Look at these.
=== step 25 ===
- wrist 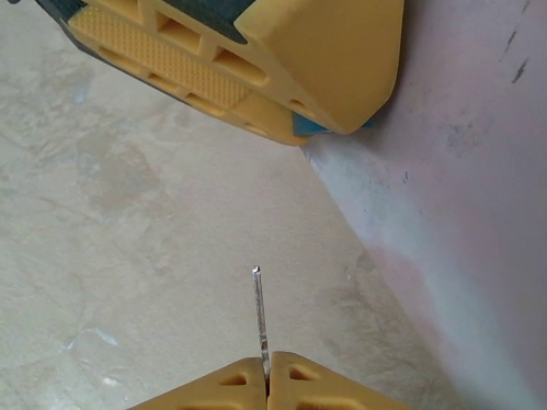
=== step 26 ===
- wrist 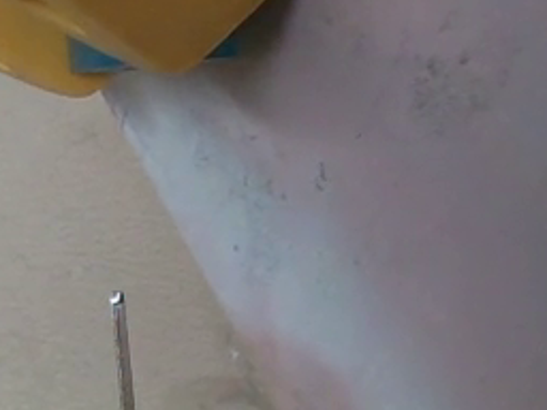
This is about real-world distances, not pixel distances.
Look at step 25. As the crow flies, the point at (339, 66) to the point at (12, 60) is 33.6 cm.
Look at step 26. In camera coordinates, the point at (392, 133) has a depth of 7.7 cm.
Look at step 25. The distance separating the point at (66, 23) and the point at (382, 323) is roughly 16.4 cm.
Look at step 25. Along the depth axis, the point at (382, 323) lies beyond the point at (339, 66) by 11.4 cm.
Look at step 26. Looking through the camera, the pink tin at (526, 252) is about 6.9 cm away.
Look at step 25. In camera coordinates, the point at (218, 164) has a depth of 24.8 cm.
